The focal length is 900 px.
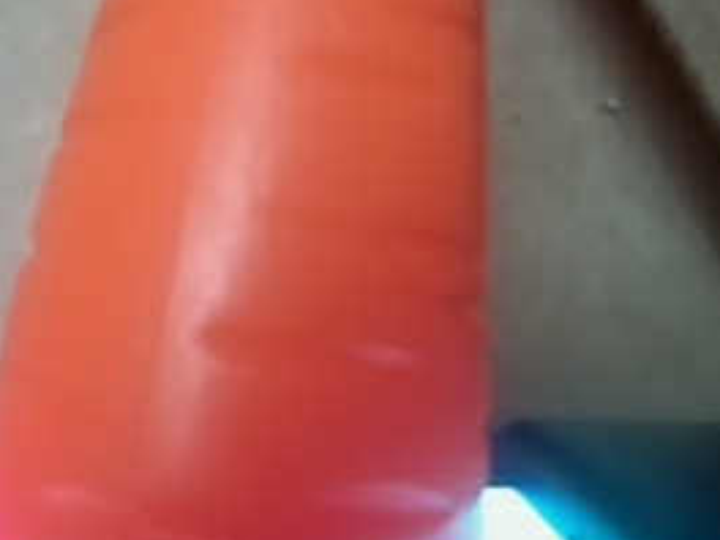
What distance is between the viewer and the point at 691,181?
7.2 centimetres

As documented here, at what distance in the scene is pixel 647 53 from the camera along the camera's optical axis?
0.071 meters

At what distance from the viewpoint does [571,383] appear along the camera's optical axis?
7.1 centimetres

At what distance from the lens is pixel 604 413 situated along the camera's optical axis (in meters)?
0.071

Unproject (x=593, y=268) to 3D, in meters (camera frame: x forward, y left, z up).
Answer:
(0.071, -0.017, 0.000)

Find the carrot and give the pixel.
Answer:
[263,295]

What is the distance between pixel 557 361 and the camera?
0.231 ft

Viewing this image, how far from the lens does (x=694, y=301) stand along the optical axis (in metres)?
0.072

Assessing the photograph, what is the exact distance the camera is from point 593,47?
0.070 m

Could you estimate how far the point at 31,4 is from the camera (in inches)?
2.50
